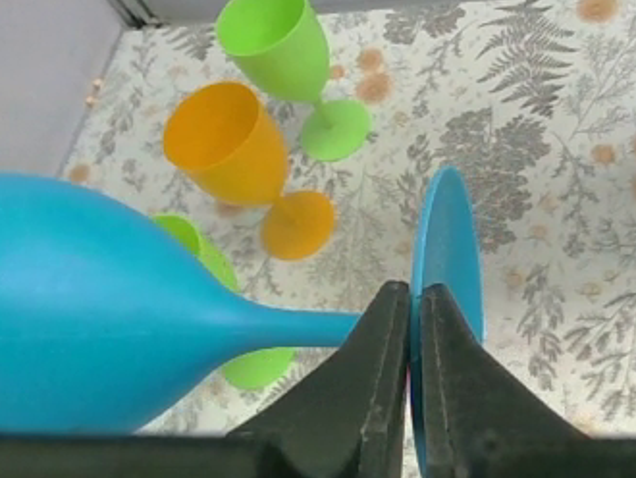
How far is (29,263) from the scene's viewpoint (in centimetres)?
17.7

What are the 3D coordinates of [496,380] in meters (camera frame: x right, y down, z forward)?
(0.022, 0.018, 0.093)

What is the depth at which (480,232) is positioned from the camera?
64.1 centimetres

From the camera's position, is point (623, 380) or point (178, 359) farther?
point (623, 380)

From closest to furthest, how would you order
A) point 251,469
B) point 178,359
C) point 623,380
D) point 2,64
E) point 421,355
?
point 251,469
point 421,355
point 178,359
point 623,380
point 2,64

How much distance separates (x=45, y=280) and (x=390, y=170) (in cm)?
55.6

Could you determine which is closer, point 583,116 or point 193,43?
point 583,116

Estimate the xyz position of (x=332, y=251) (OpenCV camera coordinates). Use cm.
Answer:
(1.5, 1.1, 69.4)

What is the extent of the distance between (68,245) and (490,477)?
0.160m

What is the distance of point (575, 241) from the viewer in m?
0.601

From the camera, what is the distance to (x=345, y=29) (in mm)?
824

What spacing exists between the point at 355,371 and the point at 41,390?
0.101m

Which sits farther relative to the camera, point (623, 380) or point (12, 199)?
point (623, 380)

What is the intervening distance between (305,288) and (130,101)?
1.196ft

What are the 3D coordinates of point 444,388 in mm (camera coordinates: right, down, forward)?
(16, 18, 91)

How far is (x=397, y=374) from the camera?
101 mm

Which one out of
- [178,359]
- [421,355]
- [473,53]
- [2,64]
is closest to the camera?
[421,355]

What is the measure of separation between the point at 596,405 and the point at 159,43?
0.670 metres

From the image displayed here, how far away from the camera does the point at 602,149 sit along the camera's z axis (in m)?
0.630

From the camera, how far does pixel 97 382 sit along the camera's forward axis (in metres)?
0.176

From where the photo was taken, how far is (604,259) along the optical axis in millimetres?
583

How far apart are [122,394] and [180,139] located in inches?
17.80

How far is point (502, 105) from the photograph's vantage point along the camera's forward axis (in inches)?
27.35
